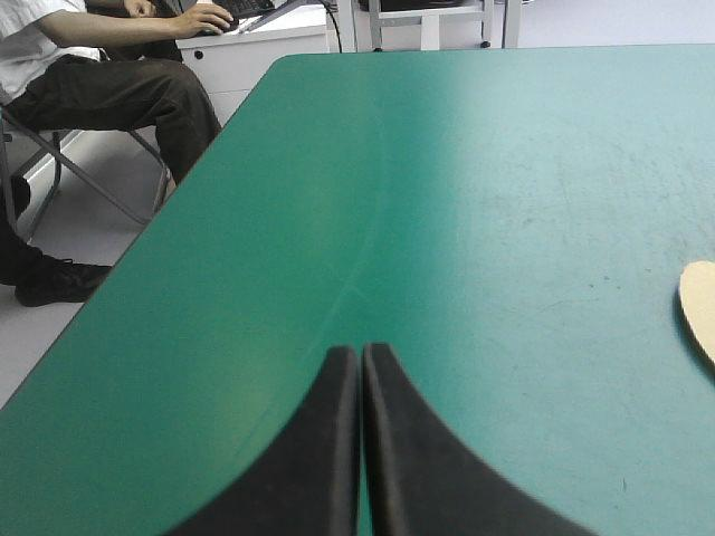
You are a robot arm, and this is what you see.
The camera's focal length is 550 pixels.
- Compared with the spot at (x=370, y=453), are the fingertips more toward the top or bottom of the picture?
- top
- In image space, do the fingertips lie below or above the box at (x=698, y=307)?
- below
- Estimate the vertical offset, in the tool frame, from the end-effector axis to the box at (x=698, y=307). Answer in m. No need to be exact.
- 0.09 meters down
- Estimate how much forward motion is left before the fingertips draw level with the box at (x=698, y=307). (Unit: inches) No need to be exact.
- 8 inches
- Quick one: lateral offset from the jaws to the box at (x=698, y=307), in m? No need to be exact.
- 0.21 meters to the right
